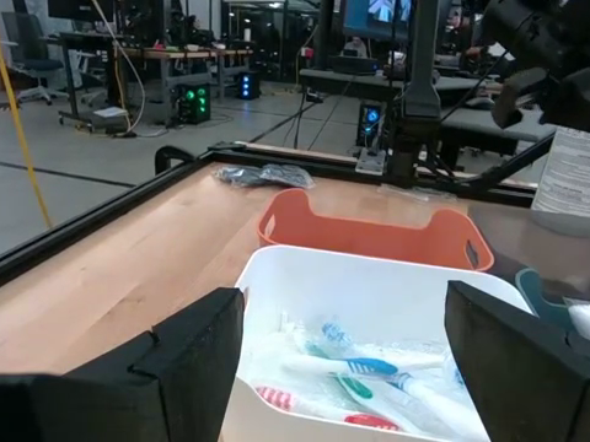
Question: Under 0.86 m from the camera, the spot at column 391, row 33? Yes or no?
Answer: No

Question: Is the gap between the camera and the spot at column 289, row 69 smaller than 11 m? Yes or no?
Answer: Yes

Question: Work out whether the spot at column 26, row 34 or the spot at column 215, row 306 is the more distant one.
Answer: The spot at column 26, row 34 sits farther back.

